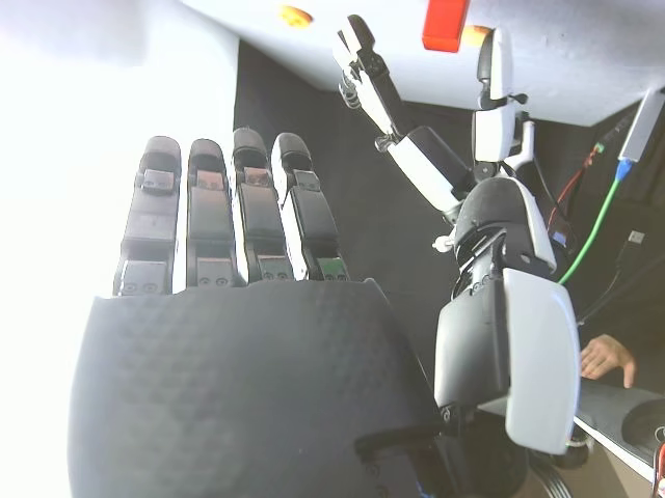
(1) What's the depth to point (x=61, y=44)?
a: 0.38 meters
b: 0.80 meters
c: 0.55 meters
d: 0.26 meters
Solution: a: 0.38 meters
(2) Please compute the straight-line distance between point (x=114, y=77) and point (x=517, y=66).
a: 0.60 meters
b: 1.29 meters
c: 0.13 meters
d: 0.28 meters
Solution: a: 0.60 meters
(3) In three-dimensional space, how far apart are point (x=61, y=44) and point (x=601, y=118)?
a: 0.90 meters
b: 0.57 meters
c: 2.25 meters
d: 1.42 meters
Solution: a: 0.90 meters
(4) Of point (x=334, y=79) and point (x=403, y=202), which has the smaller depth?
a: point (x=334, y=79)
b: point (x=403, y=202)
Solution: a: point (x=334, y=79)
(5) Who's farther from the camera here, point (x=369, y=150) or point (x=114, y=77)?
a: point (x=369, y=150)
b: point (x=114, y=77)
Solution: a: point (x=369, y=150)
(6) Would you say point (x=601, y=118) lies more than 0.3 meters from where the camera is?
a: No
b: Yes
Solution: b: Yes
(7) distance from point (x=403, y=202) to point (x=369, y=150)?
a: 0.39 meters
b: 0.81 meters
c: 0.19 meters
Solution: c: 0.19 meters
